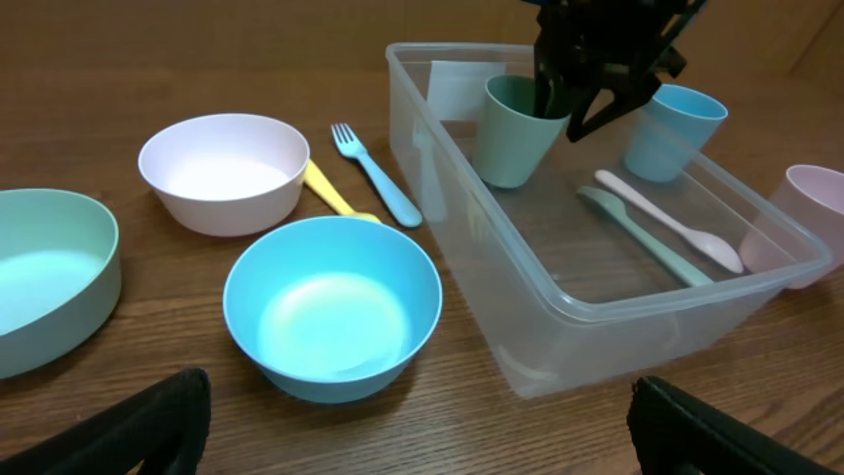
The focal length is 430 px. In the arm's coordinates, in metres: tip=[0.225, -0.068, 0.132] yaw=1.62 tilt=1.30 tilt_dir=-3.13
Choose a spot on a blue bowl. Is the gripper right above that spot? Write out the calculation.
Blue bowl: pixel (332, 294)
Where the gripper would land: below the picture
Offset right in the picture ≈ -0.040 m
Offset up in the picture ≈ 0.139 m
Picture right, in the arm's axes = (cos(yaw), sin(yaw)) = (cos(1.62), sin(1.62)) = (-0.049, 0.999)
Picture up, in the arm's axes = (-sin(yaw), cos(yaw)) = (-0.999, -0.049)
Move = offset right × picture right + offset up × picture up = -0.040 × (-0.049, 0.999) + 0.139 × (-0.999, -0.049) = (-0.137, -0.047) m
New position = tip + move = (0.225, -0.068) + (-0.137, -0.047) = (0.088, -0.115) m
Length of the move = √((-0.137)² + (-0.047)²) = 0.145 m
Lined up (within 0.02 m)? 0.145 ≥ 0.02, so no
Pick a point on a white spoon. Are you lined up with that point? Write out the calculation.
White spoon: pixel (710, 244)
Where the gripper would land: below the picture
Offset right in the picture ≈ 0.207 m
Offset up in the picture ≈ 0.163 m
Picture right, in the arm's axes = (cos(yaw), sin(yaw)) = (cos(1.62), sin(1.62)) = (-0.049, 0.999)
Picture up, in the arm's axes = (-sin(yaw), cos(yaw)) = (-0.999, -0.049)
Move = offset right × picture right + offset up × picture up = 0.207 × (-0.049, 0.999) + 0.163 × (-0.999, -0.049) = (-0.173, 0.199) m
New position = tip + move = (0.225, -0.068) + (-0.173, 0.199) = (0.052, 0.131) m
Length of the move = √((-0.173)² + 0.199²) = 0.264 m
Lined up (within 0.02 m)? 0.264 ≥ 0.02, so no
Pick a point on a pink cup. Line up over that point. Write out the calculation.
Pink cup: pixel (807, 197)
Where the gripper would land: below the picture
Offset right in the picture ≈ 0.277 m
Offset up in the picture ≈ 0.191 m
Picture right, in the arm's axes = (cos(yaw), sin(yaw)) = (cos(1.62), sin(1.62)) = (-0.049, 0.999)
Picture up, in the arm's axes = (-sin(yaw), cos(yaw)) = (-0.999, -0.049)
Move = offset right × picture right + offset up × picture up = 0.277 × (-0.049, 0.999) + 0.191 × (-0.999, -0.049) = (-0.204, 0.267) m
New position = tip + move = (0.225, -0.068) + (-0.204, 0.267) = (0.021, 0.199) m
Length of the move = √((-0.204)² + 0.267²) = 0.336 m
Lined up to begin with (within 0.02 m)? 0.336 ≥ 0.02, so no
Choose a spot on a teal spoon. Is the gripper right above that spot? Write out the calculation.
Teal spoon: pixel (611, 203)
Where the gripper would land: below the picture
Offset right in the picture ≈ 0.201 m
Offset up in the picture ≈ 0.279 m
Picture right, in the arm's axes = (cos(yaw), sin(yaw)) = (cos(1.62), sin(1.62)) = (-0.049, 0.999)
Picture up, in the arm's axes = (-sin(yaw), cos(yaw)) = (-0.999, -0.049)
Move = offset right × picture right + offset up × picture up = 0.201 × (-0.049, 0.999) + 0.279 × (-0.999, -0.049) = (-0.289, 0.187) m
New position = tip + move = (0.225, -0.068) + (-0.289, 0.187) = (-0.064, 0.119) m
Length of the move = √((-0.289)² + 0.187²) = 0.344 m
Lined up (within 0.02 m)? 0.344 ≥ 0.02, so no
